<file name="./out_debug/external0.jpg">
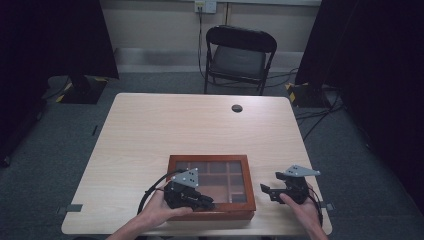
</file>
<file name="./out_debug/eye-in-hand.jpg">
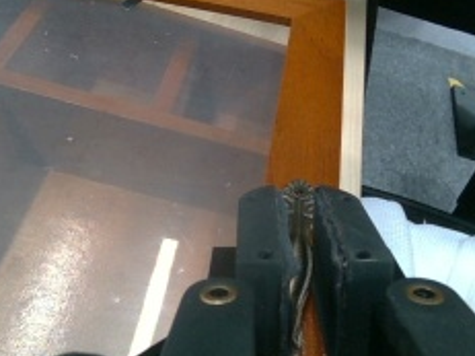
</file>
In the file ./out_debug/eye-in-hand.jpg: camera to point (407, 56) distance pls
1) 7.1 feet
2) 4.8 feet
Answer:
2
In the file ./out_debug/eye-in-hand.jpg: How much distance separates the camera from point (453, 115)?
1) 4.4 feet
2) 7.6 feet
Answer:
1
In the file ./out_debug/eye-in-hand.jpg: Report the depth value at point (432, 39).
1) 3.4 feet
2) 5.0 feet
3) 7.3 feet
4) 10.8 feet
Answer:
2
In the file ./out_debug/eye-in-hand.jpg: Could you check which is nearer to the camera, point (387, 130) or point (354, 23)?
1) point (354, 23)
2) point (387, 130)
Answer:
1
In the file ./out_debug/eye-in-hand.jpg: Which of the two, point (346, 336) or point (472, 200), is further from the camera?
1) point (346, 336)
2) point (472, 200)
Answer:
2
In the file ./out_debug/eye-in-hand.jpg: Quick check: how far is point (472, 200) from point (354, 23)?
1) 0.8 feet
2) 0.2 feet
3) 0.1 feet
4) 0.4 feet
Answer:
1
